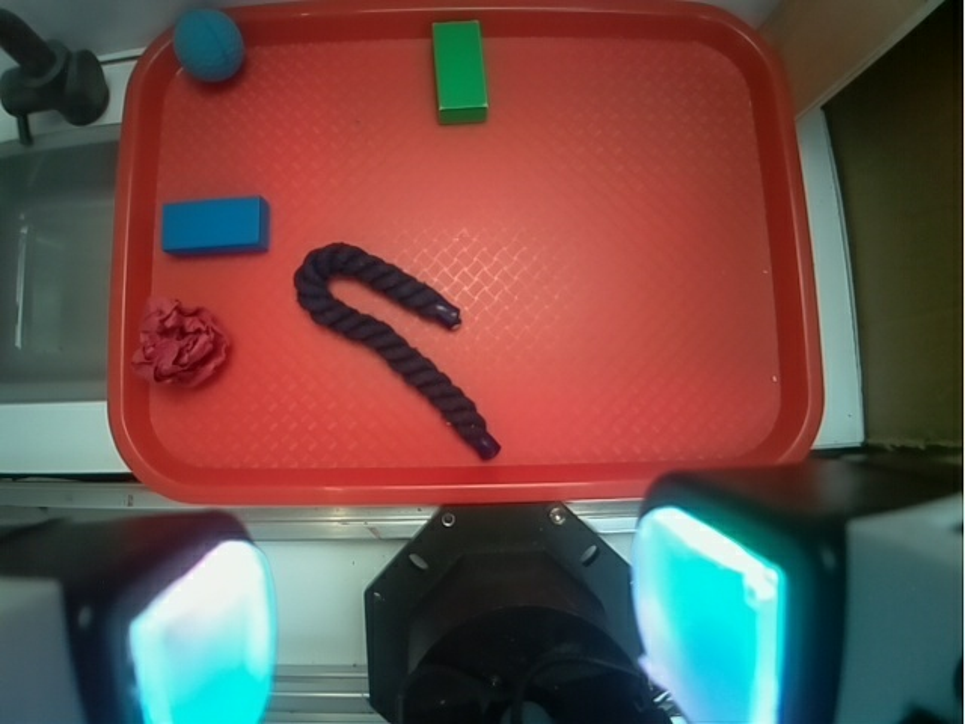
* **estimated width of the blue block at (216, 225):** 3.1 cm
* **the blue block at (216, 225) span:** 6.2 cm
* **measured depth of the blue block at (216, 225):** 27.9 cm
